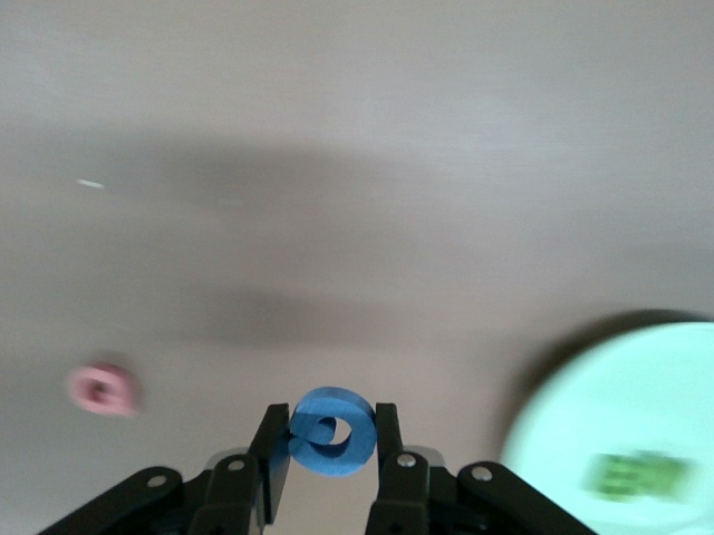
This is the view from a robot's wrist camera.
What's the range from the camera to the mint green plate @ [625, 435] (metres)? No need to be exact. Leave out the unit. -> 0.28
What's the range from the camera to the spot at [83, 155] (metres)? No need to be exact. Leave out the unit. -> 0.24
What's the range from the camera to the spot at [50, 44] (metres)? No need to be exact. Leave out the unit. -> 0.23
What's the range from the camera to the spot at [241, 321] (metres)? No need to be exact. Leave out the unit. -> 0.27
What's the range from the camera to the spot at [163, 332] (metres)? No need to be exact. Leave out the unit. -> 0.27
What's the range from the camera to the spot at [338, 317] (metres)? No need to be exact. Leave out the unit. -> 0.27
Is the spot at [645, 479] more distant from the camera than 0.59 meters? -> No
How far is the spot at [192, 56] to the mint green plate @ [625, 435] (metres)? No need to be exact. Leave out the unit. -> 0.35
